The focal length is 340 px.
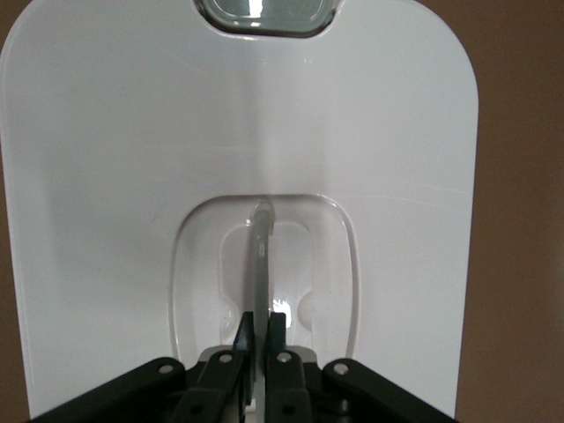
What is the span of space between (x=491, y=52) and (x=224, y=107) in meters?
0.323

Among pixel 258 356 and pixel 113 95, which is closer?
pixel 258 356

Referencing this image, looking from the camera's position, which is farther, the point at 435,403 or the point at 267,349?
the point at 435,403

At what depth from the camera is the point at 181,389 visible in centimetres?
10.8

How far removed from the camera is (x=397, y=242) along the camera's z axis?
0.197 m

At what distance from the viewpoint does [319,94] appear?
179 mm

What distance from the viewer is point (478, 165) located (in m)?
0.363

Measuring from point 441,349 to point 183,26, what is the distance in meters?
0.230

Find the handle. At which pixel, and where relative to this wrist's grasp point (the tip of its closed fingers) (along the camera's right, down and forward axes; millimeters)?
(262,256), offset (-1, -42, 9)

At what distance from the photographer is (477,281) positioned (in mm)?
378

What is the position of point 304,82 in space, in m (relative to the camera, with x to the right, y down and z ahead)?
(0.010, -0.069, 0.176)

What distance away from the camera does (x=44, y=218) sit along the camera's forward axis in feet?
0.545

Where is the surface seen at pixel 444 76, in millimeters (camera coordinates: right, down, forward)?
(87, -75, 184)

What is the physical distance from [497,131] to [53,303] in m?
0.416

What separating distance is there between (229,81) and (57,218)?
10.9 centimetres

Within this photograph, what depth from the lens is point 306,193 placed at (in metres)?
0.188

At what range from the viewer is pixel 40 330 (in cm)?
17.6
